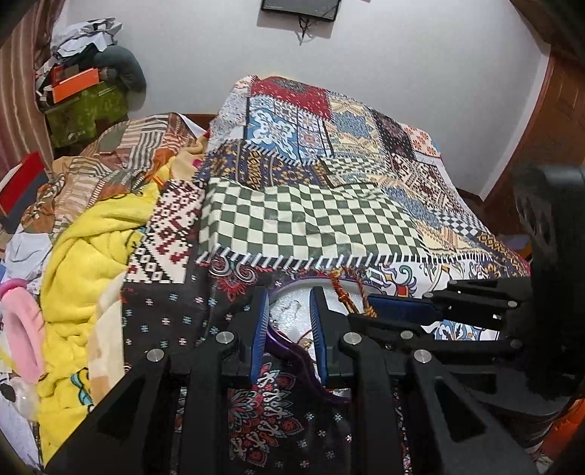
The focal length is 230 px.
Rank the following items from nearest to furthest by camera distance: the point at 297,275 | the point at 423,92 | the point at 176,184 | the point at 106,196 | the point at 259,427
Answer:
the point at 259,427, the point at 297,275, the point at 176,184, the point at 106,196, the point at 423,92

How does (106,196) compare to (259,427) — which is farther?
(106,196)

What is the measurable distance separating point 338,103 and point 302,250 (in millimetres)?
615

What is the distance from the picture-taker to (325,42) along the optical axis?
954 mm

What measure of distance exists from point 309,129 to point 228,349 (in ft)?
1.869

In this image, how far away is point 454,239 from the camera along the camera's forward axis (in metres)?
0.291

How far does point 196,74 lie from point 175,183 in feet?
4.139

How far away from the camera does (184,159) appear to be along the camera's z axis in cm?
42.1

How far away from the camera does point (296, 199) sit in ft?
0.879

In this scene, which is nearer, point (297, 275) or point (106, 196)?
point (297, 275)

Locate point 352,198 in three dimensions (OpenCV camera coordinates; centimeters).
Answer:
(7.8, -5.0, 29.1)

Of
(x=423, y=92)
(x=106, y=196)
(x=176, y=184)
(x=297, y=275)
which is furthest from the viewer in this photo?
(x=423, y=92)

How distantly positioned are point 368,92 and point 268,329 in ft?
4.968

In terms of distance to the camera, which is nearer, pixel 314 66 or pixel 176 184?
pixel 176 184

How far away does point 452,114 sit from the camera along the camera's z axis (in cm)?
122.4

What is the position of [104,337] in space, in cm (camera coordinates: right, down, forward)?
(-17.9, 9.6, 15.0)

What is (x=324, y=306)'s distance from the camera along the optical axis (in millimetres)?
101

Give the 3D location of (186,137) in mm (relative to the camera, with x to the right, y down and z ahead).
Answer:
(-388, -366, 730)

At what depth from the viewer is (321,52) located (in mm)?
1007

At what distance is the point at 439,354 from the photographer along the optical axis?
8.3 cm

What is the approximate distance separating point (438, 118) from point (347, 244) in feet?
5.555

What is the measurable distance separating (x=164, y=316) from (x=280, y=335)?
98 mm

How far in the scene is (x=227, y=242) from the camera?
0.203 m
